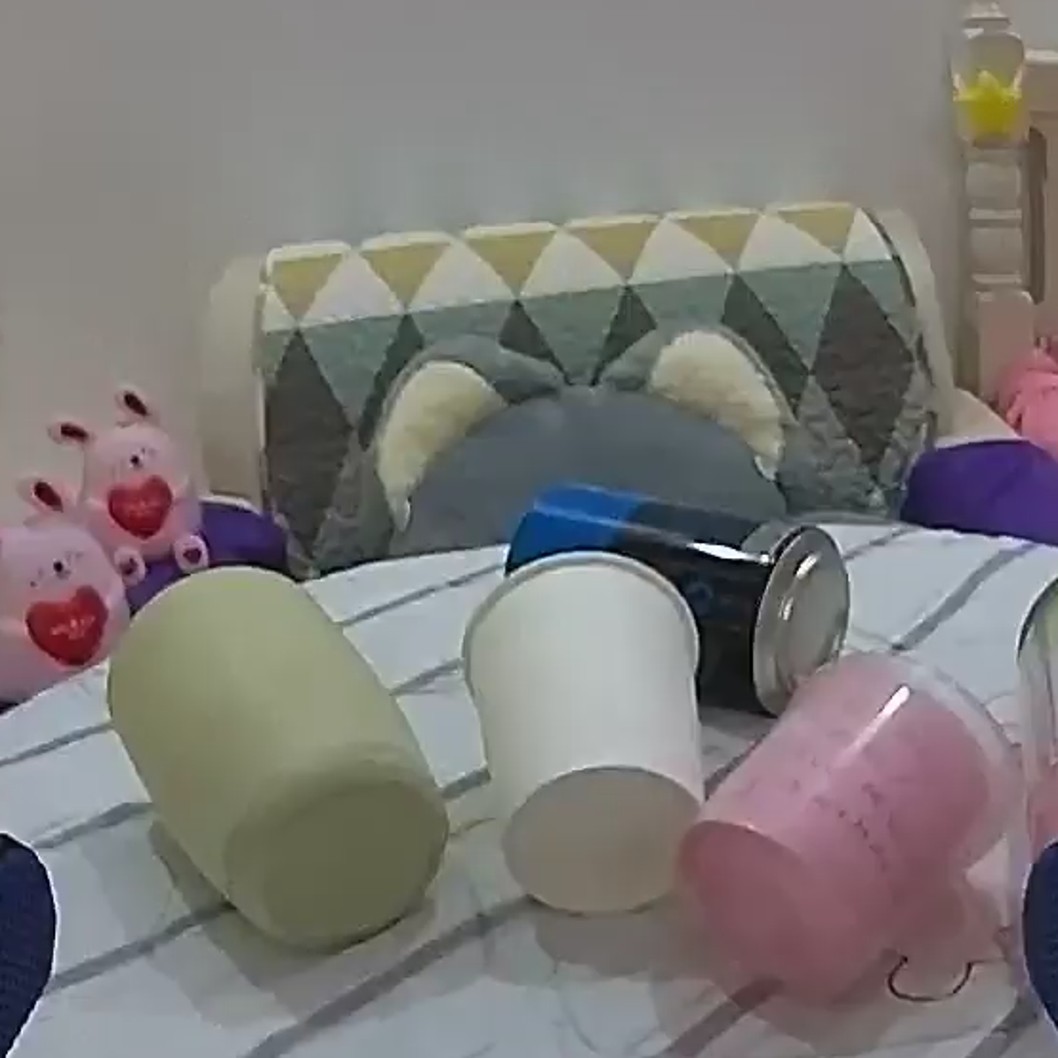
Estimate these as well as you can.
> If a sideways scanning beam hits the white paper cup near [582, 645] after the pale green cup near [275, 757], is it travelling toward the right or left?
right
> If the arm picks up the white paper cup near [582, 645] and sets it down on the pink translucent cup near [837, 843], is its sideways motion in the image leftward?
no
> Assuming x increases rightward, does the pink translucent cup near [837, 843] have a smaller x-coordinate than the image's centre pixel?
no
